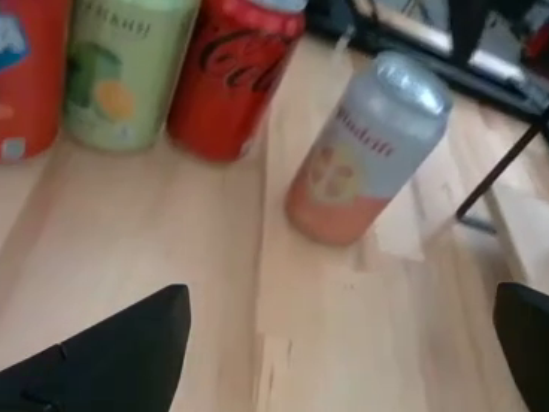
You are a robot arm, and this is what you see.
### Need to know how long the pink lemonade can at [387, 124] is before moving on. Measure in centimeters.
13.2 centimetres

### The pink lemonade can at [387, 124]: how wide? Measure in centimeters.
6.1 centimetres

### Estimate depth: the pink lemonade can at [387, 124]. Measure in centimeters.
27.4 centimetres

